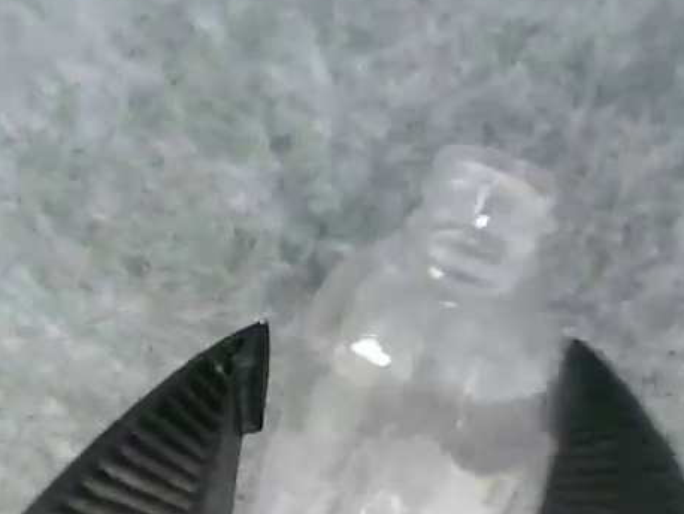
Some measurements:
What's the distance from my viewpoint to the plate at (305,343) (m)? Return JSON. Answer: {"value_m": null}
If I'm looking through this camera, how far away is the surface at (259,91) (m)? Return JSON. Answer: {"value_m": 0.11}
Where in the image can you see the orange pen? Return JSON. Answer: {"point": null}
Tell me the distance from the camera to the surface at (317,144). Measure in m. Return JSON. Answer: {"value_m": 0.12}
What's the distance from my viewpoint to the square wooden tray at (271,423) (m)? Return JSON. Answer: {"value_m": null}
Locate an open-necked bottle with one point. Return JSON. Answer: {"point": [478, 233]}
